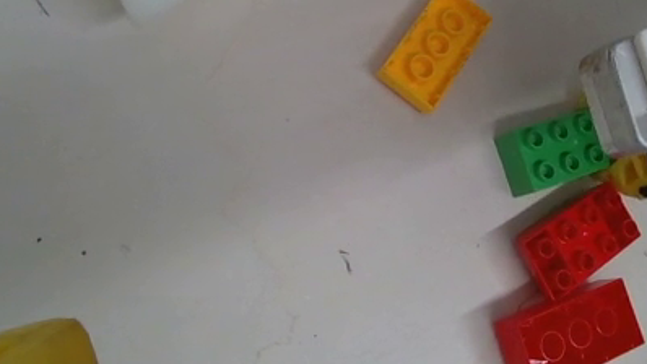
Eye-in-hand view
- Suppose the yellow brick located at (421, 69) gets packed so it sits right over the green brick located at (555, 153). In the photo, does the yellow brick located at (421, 69) move right or left?
= right
- Would a sideways shift to the camera's left take the gripper toward or away from the red lego located at (551, 342)?
= away from
- Imagine wiping the image blank with a sideways stroke beginning at the left border. Does the yellow brick located at (421, 69) vanish ahead of the centre point?
= no
- If you spun the picture half a turn, which of the yellow brick located at (421, 69) or the green brick located at (555, 153) would sit higher in the frame?
= the green brick
- If you read the image row by row starting at the bottom edge, which of the yellow brick located at (421, 69) or the red lego located at (551, 342) comes up first?
= the red lego
